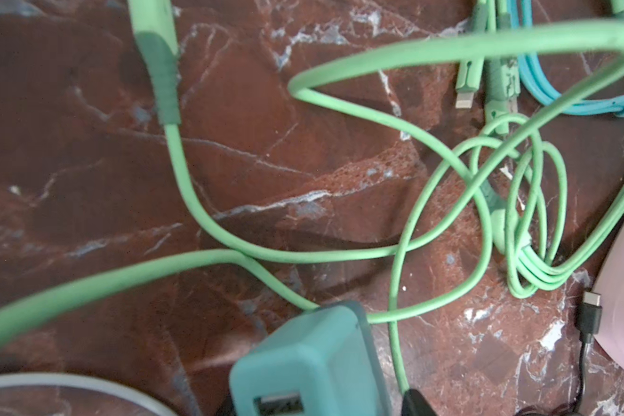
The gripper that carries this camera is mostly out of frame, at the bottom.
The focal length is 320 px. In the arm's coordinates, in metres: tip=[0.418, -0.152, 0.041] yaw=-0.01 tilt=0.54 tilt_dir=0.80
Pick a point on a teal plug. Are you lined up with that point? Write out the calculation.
Teal plug: pixel (311, 400)
Where the gripper would land: (323, 410)
Offset right in the picture ≈ -0.011 m
Offset up in the picture ≈ 0.017 m
Picture right, in the arm's axes = (cos(yaw), sin(yaw)) = (cos(-0.01), sin(-0.01)) = (1.000, -0.010)
Picture up, in the arm's axes = (-sin(yaw), cos(yaw)) = (0.010, 1.000)
Move = offset right × picture right + offset up × picture up = -0.011 × (1.000, -0.010) + 0.017 × (0.010, 1.000) = (-0.011, 0.017) m
New position = tip + move = (0.418, -0.152) + (-0.011, 0.017) = (0.407, -0.135) m
Length of the move = √((-0.011)² + 0.017²) = 0.02025 m
Lined up (within 0.02 m)? 0.02025 ≥ 0.02, so no
